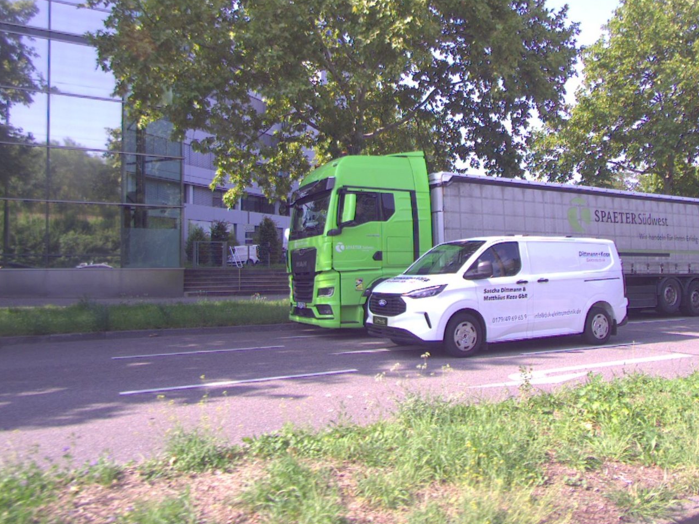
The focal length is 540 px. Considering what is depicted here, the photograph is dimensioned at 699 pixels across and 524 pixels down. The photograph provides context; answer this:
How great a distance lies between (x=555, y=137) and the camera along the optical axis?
23841mm

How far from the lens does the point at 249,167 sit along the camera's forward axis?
18.1 meters

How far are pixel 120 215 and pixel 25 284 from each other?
408 cm

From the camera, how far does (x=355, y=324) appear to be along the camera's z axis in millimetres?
11031

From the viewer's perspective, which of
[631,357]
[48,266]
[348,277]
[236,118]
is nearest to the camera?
[631,357]

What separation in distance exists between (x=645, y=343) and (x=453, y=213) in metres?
4.62

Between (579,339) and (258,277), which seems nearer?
(579,339)

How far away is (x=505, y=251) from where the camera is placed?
9.54 meters

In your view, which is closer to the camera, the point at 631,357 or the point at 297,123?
the point at 631,357

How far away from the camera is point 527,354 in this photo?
27.4 ft

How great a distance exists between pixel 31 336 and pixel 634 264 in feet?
48.7

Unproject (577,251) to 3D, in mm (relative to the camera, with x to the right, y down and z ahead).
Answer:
(4210, -187, 9835)

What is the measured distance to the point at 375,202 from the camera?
11319mm

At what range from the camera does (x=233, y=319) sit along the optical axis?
1307 cm

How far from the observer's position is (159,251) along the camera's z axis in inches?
890

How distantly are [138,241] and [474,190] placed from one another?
1500 cm

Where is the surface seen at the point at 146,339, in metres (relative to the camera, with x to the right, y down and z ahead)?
(-3.94, 1.44, 10.79)

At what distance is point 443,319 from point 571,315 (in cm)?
279

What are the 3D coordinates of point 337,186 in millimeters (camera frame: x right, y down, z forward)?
(-220, -1467, 10976)

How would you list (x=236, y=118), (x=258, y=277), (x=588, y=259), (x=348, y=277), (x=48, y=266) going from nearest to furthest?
(x=588, y=259) < (x=348, y=277) < (x=236, y=118) < (x=48, y=266) < (x=258, y=277)

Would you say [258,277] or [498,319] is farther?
[258,277]

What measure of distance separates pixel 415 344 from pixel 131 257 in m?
16.0

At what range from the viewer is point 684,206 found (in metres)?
16.0
